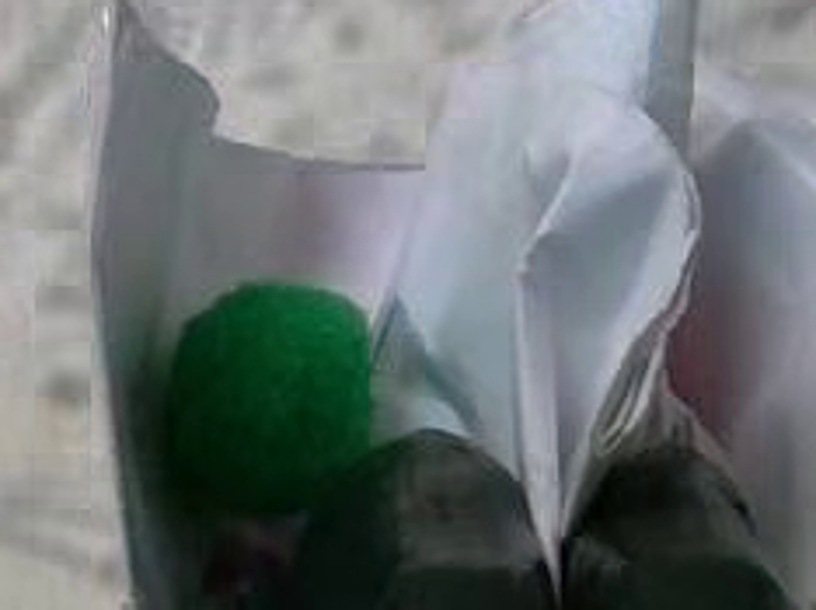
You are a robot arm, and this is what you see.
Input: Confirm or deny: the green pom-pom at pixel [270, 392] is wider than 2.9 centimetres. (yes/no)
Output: No.
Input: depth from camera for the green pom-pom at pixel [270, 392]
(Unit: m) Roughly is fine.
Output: 0.10 metres.
